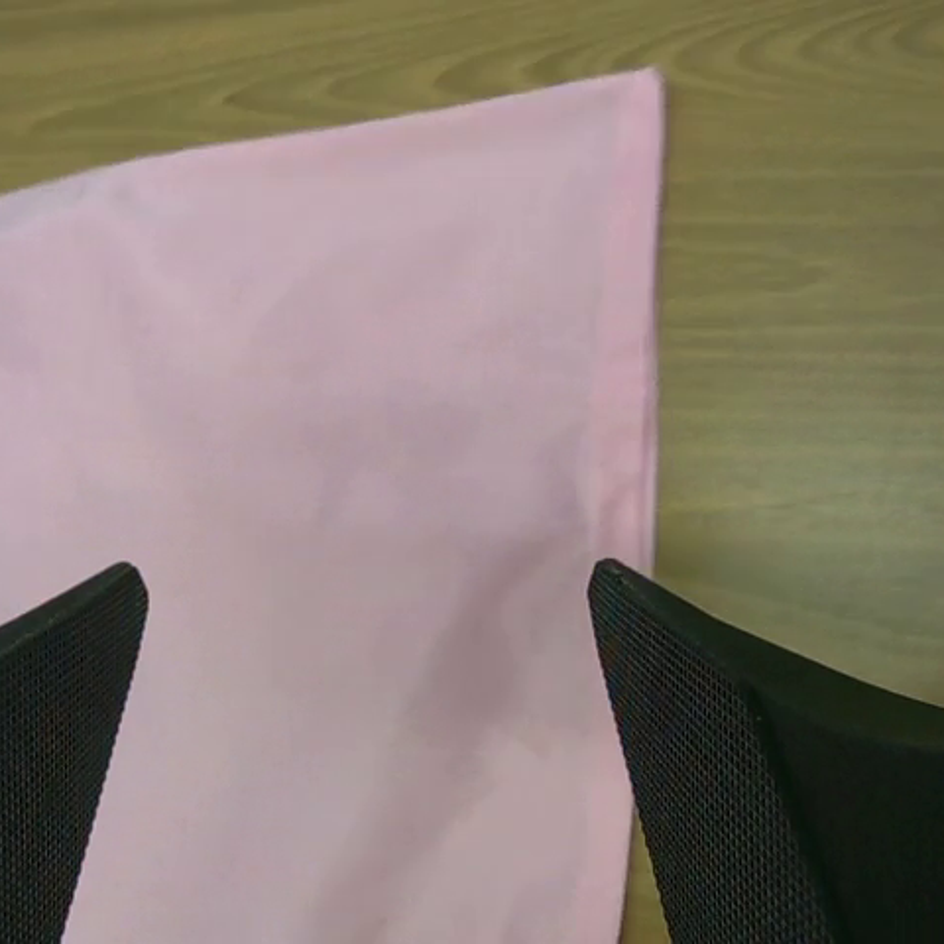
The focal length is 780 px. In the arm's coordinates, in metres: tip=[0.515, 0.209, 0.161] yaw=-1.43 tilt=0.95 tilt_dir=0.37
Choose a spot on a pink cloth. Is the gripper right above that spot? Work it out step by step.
Pink cloth: pixel (329, 374)
Going straight down, the gripper lands at: (497, 543)
Error right in the picture ≈ -0.064 m
Error up in the picture ≈ 0.066 m
Picture right, in the arm's axes = (cos(yaw), sin(yaw)) = (cos(-1.43), sin(-1.43)) = (0.140, -0.990)
Picture up, in the arm's axes = (-sin(yaw), cos(yaw)) = (0.990, 0.140)
Move = error right · picture right + error up · picture up = -0.064 · (0.140, -0.990) + 0.066 · (0.990, 0.140) = (0.056, 0.073) m
Target = tip + move = (0.515, 0.209) + (0.056, 0.073) = (0.571, 0.282) m
Distance to move = √(0.056² + 0.073²) = 0.092 m
Lined up (within 0.02 m)? 0.092 ≥ 0.02, so no
